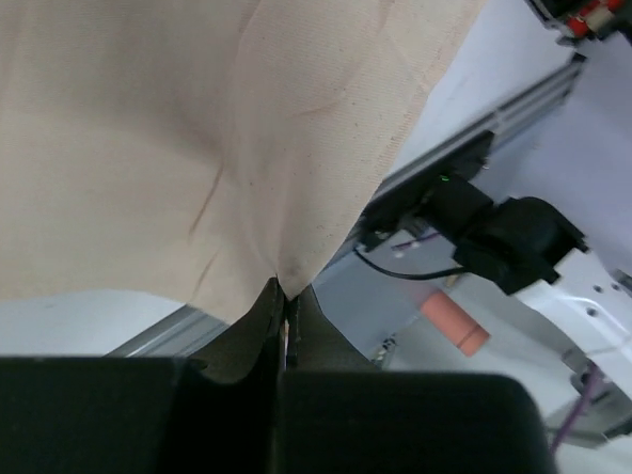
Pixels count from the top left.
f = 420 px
Give me the depth of the spot at pixel (x=324, y=288). 46.7 centimeters
I want the one farther from the camera, the spot at pixel (x=549, y=257) or the spot at pixel (x=85, y=178). the spot at pixel (x=549, y=257)
the camera and the spot at pixel (x=84, y=90) more than 23 centimeters apart? (Y/N) N
Which has the larger depth value, the spot at pixel (x=571, y=264) or the spot at pixel (x=27, y=88)? the spot at pixel (x=571, y=264)
What is the true 3D distance from the spot at pixel (x=85, y=178) to the spot at pixel (x=27, y=88)? 4.5 centimeters
Where along the depth axis is the spot at pixel (x=69, y=350), counting from the camera? 26.4 centimeters
What's the as-the-crow-flies distance from the spot at pixel (x=69, y=350) to the spot at pixel (x=571, y=264)? 40.7 centimeters
